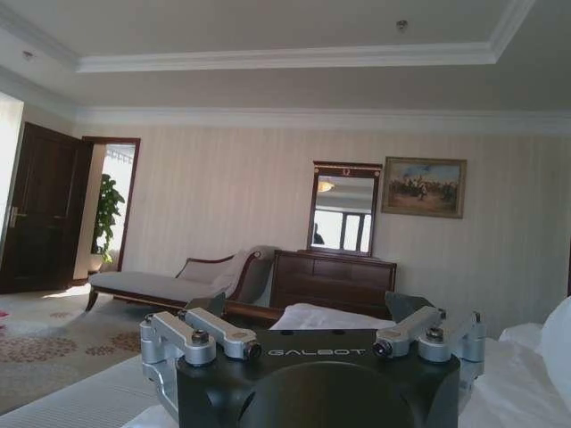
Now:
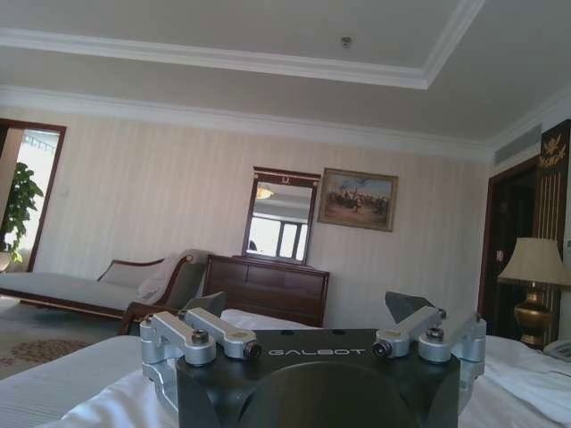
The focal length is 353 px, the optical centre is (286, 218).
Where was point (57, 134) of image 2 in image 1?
[133, 145]
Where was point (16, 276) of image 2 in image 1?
[108, 275]
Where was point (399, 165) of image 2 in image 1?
[467, 147]
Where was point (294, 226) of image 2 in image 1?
[358, 218]
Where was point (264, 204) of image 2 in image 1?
[327, 197]
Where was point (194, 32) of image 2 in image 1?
[249, 36]
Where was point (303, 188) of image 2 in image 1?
[365, 179]
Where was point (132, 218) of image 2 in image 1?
[202, 219]
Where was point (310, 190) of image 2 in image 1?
[371, 180]
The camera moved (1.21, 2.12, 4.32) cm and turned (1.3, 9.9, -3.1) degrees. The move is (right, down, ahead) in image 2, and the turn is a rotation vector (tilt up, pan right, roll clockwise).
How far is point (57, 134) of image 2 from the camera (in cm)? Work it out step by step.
Match in image 1: (133, 145)
Lens distortion: small
Corrected for the turn = (133, 145) rotated by (-1.3, -9.9, 3.1) degrees = (59, 136)
Disparity in x = 59 - 57 = 2 px, too small to triangulate
Estimated depth ≈ 409.0 cm
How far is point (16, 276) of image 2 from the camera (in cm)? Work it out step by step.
Match in image 1: (108, 275)
Lens distortion: small
Corrected for the turn = (108, 275) rotated by (-1.3, -9.9, 3.1) degrees = (19, 278)
Disparity in x = 19 - 16 = 3 px, too small to triangulate
Estimated depth ≈ 322.8 cm
